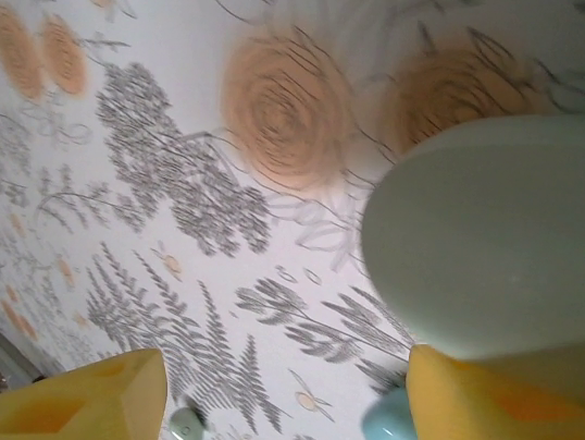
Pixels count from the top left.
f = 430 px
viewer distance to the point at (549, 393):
7.1cm.
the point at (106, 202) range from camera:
18.6cm.
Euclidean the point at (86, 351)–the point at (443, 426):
29.4cm.
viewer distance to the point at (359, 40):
8.6cm.
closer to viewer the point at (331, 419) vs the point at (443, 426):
The point at (443, 426).
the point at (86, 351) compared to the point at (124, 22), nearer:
The point at (124, 22).
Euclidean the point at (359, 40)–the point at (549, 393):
7.3cm.
